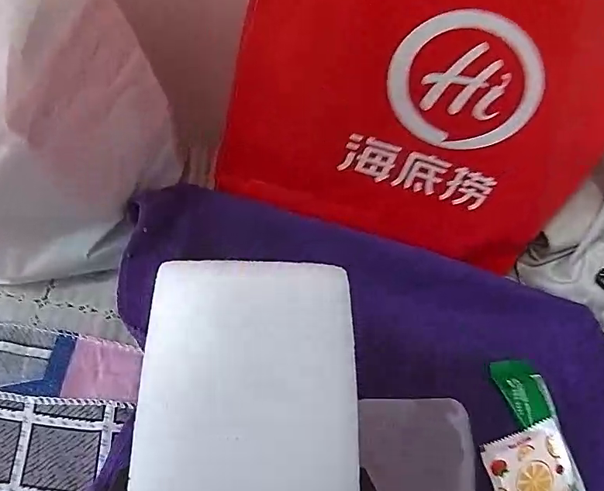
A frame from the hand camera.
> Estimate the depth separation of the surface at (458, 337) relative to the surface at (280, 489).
Roughly 9.3 in
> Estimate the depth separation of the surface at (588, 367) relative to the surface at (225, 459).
Roughly 9.4 in
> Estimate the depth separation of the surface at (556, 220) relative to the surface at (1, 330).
Roughly 4.6 in
